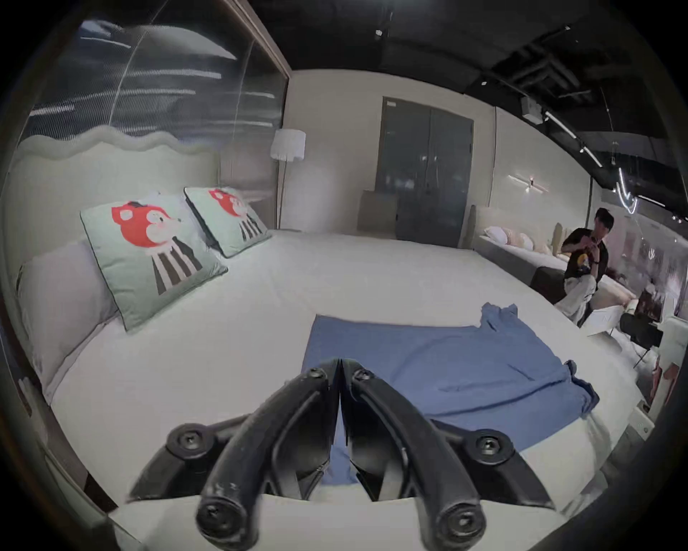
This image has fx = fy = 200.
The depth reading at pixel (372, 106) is two hundred seventeen centimetres.
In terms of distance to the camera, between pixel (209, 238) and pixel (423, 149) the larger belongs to pixel (423, 149).
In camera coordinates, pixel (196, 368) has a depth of twenty-seven centimetres.
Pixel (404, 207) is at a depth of two hundred seventy-three centimetres.
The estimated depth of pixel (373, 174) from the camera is two hundred fifty-six centimetres.
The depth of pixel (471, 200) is two hundred sixty-two centimetres.
